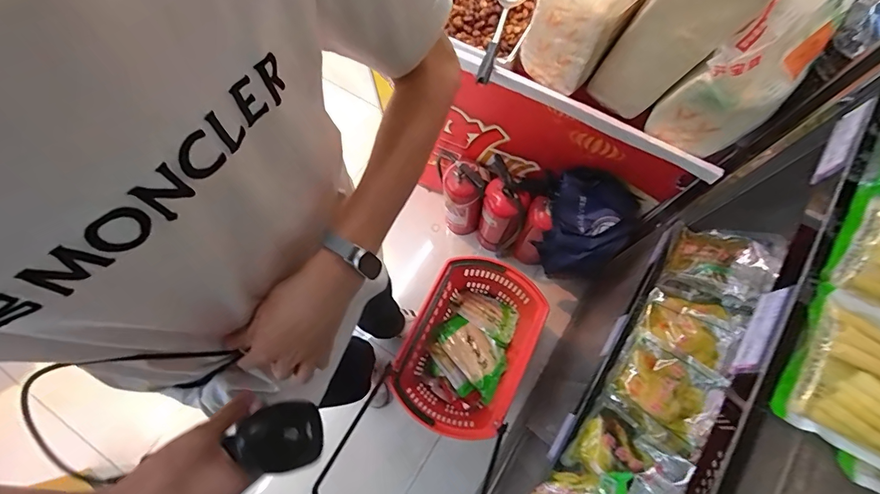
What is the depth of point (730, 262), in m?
0.827
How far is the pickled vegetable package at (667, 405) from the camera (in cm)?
80.4
